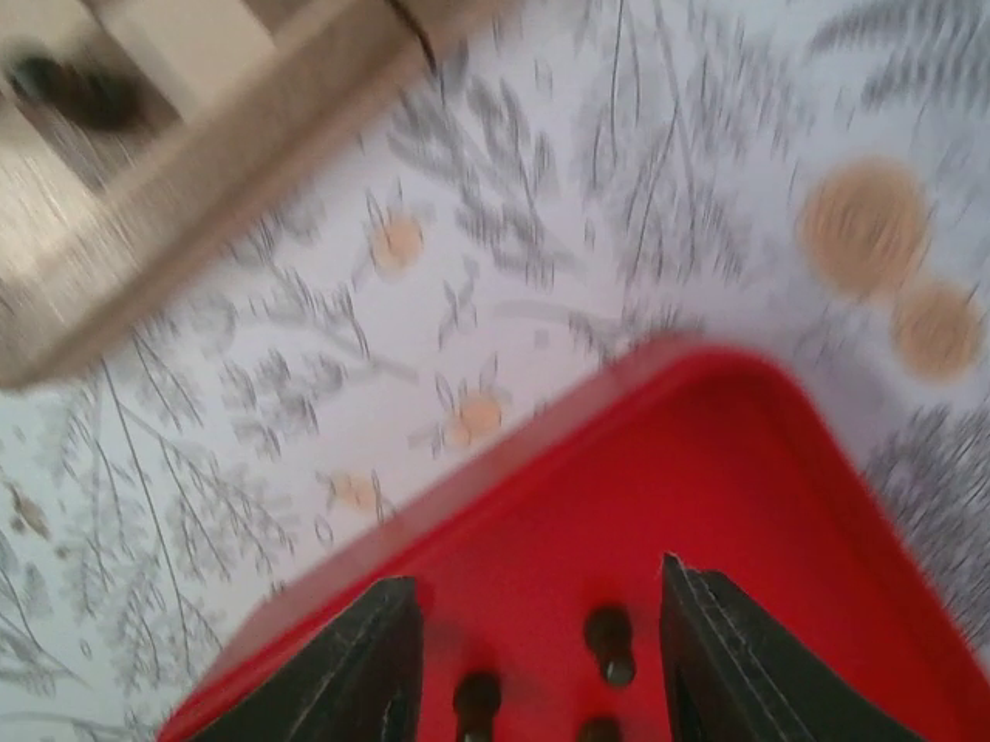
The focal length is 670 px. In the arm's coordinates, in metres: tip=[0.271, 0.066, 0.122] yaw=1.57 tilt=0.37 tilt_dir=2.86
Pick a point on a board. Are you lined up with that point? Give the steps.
Board: pixel (58, 217)
Going straight down, the gripper lands at: (523, 466)
Offset right in the image: about -0.117 m
Offset up in the image: about 0.069 m
Image right, in the arm's axes = (cos(yaw), sin(yaw)) = (cos(1.57), sin(1.57)) = (0.001, 1.000)
Image up, in the arm's axes = (-sin(yaw), cos(yaw)) = (-1.000, 0.001)
Move = offset right * image right + offset up * image up = -0.117 * (0.001, 1.000) + 0.069 * (-1.000, 0.001) = (-0.069, -0.117) m
Target = tip + move = (0.271, 0.066) + (-0.069, -0.117) = (0.202, -0.051) m
Distance to move = sqrt((-0.069)^2 + (-0.117)^2) = 0.136 m
Lined up (within 0.02 m)? 0.136 >= 0.02, so no
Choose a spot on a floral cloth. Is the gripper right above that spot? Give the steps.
Floral cloth: pixel (859, 184)
Going straight down, the gripper lands at: (523, 466)
Offset right in the image: about 0.103 m
Offset up in the image: about 0.081 m
Image right, in the arm's axes = (cos(yaw), sin(yaw)) = (cos(1.57), sin(1.57)) = (0.001, 1.000)
Image up, in the arm's axes = (-sin(yaw), cos(yaw)) = (-1.000, 0.001)
Move = offset right * image right + offset up * image up = 0.103 * (0.001, 1.000) + 0.081 * (-1.000, 0.001) = (-0.081, 0.103) m
Target = tip + move = (0.271, 0.066) + (-0.081, 0.103) = (0.190, 0.169) m
Distance to move = sqrt((-0.081)^2 + 0.103^2) = 0.131 m
Lined up (within 0.02 m)? 0.131 >= 0.02, so no
